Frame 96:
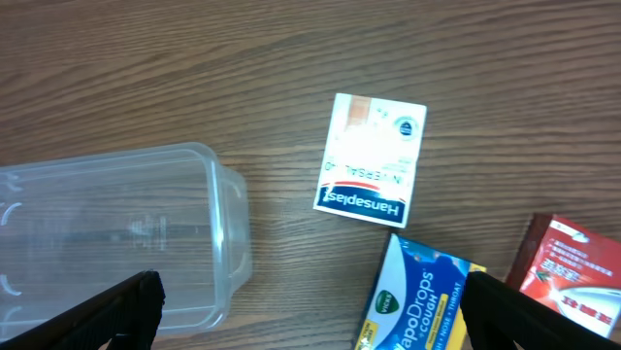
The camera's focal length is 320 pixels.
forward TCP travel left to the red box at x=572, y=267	0.125m
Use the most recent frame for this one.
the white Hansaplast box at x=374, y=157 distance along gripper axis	0.182m
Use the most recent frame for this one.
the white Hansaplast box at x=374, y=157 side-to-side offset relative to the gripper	0.056m right
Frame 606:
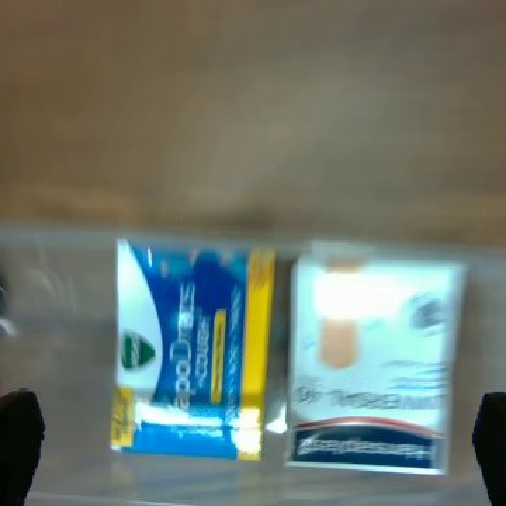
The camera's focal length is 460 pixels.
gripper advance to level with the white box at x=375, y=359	0.104m
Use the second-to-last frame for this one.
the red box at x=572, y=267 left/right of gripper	right
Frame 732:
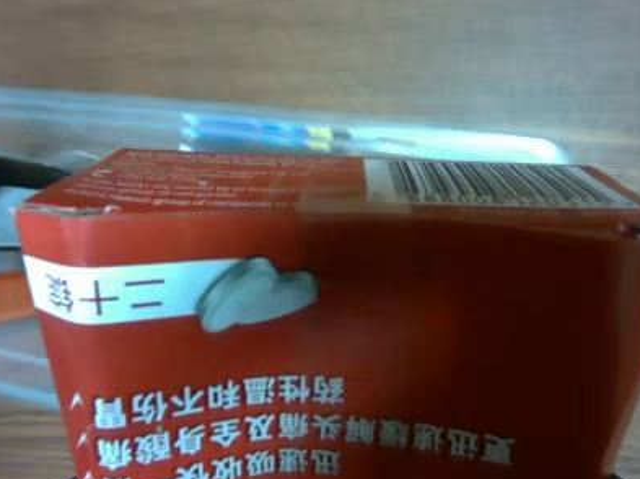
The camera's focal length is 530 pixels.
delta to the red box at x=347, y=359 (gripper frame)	0.001m right, 0.036m up, 0.023m back
